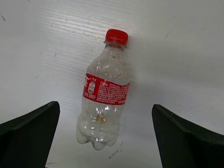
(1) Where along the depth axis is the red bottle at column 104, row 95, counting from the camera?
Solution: Estimated at 21 centimetres.
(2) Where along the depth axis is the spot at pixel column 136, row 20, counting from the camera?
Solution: Estimated at 24 centimetres.
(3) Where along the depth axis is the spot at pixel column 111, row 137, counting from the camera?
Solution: Estimated at 23 centimetres.
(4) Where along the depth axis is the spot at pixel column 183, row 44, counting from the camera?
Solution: Estimated at 25 centimetres.
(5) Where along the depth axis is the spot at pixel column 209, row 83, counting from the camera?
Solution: Estimated at 26 centimetres.
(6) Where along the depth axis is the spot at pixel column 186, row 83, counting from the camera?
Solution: Estimated at 26 centimetres.
